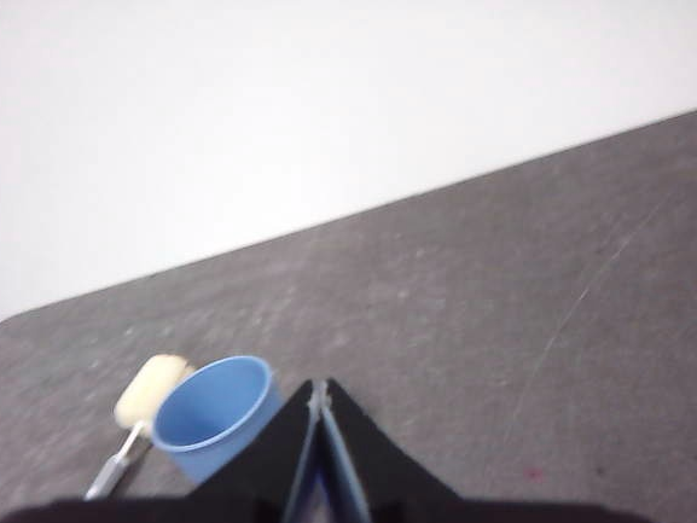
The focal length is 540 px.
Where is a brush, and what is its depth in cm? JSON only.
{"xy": [143, 405], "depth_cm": 52.5}
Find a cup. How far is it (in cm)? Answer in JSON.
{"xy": [211, 417], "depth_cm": 38.0}
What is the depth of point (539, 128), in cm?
71.2
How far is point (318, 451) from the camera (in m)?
0.113
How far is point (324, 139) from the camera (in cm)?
76.6
